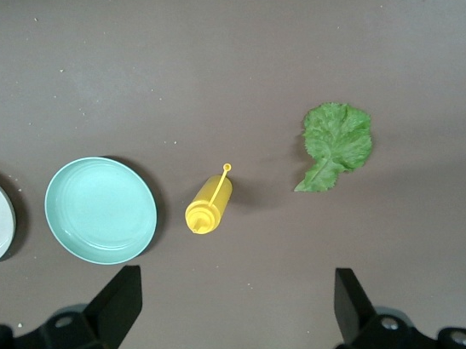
Distance from the claw tips to the yellow bottle @ (204, 211) is estimated at 27.4 cm.
The hand-frame displacement from the fingertips to the lettuce leaf @ (337, 128) is 13.9 cm right, 5.9 cm up and 39.1 cm forward.
